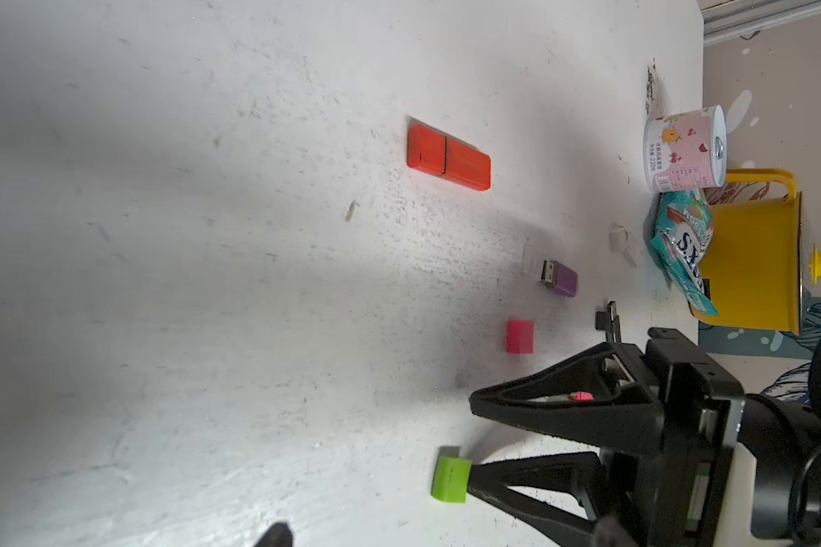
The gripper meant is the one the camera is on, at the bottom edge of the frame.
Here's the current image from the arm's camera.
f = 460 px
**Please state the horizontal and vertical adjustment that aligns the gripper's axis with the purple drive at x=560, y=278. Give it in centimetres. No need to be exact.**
8 centimetres to the right and 5 centimetres down

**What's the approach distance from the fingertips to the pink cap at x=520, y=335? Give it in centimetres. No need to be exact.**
15 centimetres

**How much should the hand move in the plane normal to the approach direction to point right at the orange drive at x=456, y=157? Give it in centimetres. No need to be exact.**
1 centimetre to the right and 4 centimetres up

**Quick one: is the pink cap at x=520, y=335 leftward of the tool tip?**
No

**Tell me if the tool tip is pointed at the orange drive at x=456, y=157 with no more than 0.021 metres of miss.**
No

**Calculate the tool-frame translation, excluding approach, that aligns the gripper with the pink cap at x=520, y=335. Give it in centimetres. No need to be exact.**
4 centimetres to the right and 5 centimetres down

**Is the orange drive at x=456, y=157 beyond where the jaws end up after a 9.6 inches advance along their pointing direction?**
No

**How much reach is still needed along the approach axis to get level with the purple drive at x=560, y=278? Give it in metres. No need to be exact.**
0.21 metres

